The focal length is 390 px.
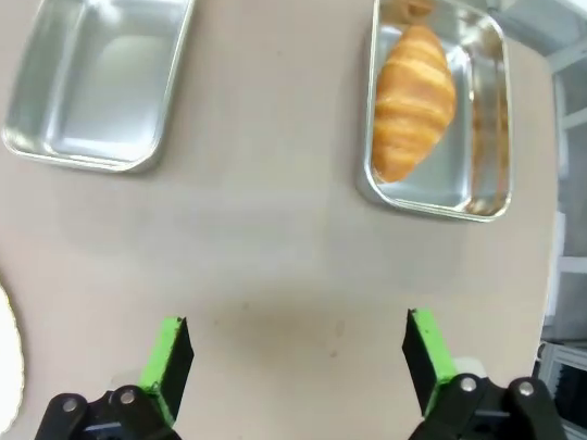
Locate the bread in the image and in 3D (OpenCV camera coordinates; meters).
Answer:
(412, 101), at (0.091, -0.089, 0.279)

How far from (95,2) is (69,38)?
1.69 inches

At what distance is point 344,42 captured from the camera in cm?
32.0

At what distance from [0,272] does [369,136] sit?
0.320 meters

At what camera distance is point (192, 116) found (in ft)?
0.983

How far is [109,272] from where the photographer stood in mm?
285

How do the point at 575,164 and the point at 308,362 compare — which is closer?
the point at 308,362

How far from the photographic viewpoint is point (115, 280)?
28.5cm

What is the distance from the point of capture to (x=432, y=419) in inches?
3.30

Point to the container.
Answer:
(486, 110)

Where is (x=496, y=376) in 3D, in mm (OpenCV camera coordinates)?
(202, 155, 331)

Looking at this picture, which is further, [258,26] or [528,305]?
[528,305]

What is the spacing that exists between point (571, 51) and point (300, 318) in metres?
0.785

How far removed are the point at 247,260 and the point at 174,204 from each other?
7.1 centimetres

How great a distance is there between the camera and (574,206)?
4.530ft

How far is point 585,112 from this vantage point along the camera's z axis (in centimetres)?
124.5

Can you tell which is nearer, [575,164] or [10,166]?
[10,166]

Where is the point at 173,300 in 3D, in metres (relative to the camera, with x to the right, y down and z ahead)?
(-0.093, 0.063, 0.291)

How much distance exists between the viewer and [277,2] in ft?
1.032
